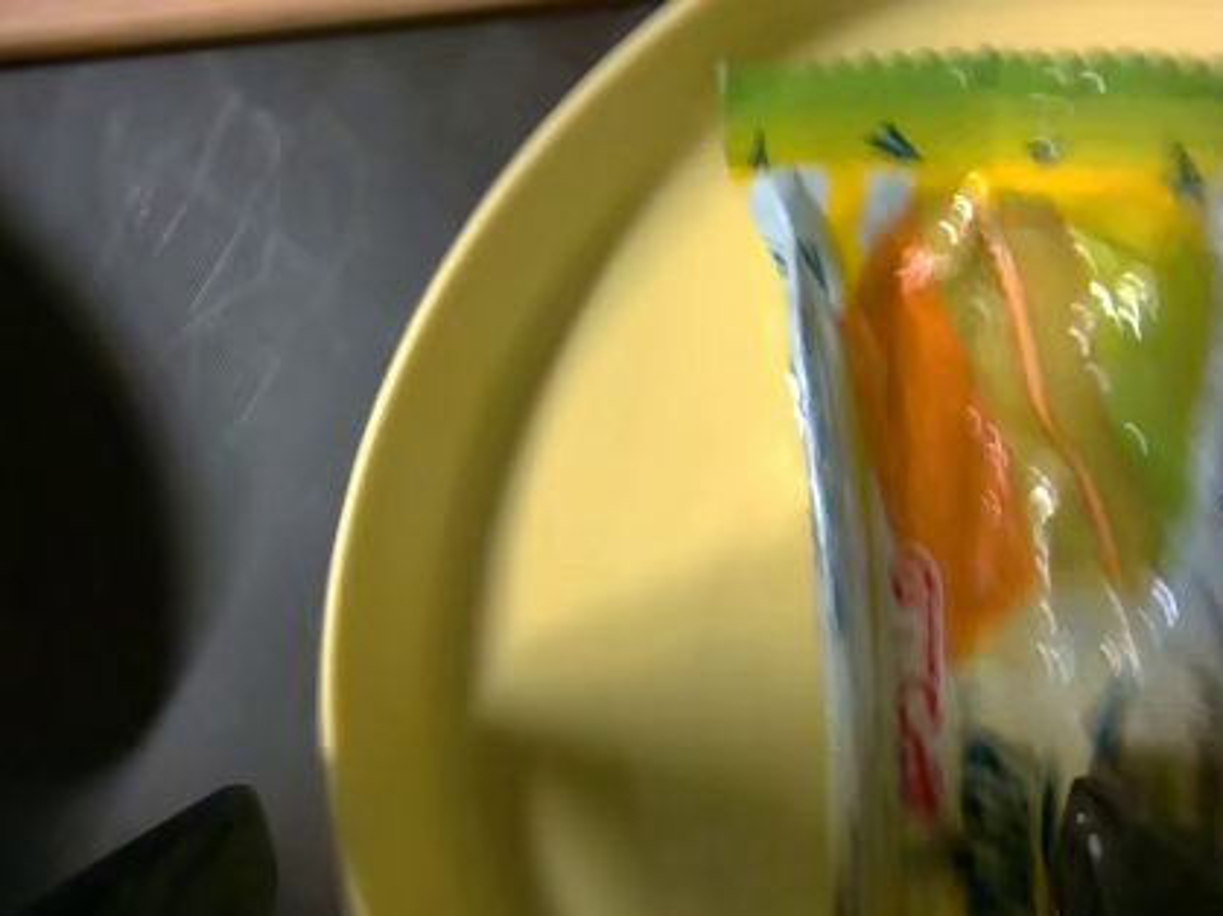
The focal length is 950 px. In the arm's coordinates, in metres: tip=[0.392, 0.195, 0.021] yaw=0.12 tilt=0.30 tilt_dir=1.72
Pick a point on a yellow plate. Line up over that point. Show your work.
Yellow plate: at (573, 710)
Going straight down, the gripper lands at: (646, 760)
Offset right in the image ≈ -0.010 m
Offset up in the image ≈ 0.007 m
Image right, in the arm's axes = (cos(yaw), sin(yaw)) = (cos(0.12), sin(0.12)) = (0.993, 0.120)
Image up, in the arm's axes = (-sin(yaw), cos(yaw)) = (-0.120, 0.993)
Move = offset right × image right + offset up × image up = -0.010 × (0.993, 0.120) + 0.007 × (-0.120, 0.993) = (-0.011, 0.006) m
Target = tip + move = (0.392, 0.195) + (-0.011, 0.006) = (0.381, 0.201) m
Length of the move = √((-0.011)² + 0.006²) = 0.013 m
Lined up to begin with (within 0.02 m)? 0.013 < 0.02, so yes
